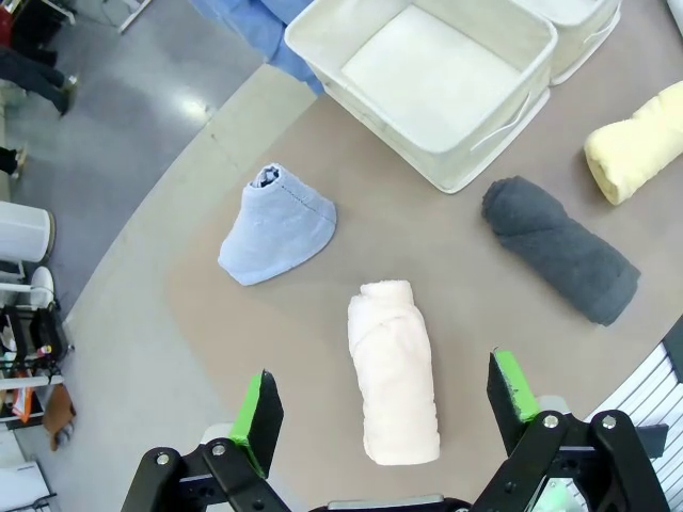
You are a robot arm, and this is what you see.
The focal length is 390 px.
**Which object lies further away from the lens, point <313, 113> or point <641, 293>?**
Point <313, 113>

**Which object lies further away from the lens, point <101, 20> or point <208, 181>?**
Point <101, 20>

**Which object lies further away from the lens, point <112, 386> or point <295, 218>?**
Point <112, 386>

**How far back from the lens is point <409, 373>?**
41.5cm

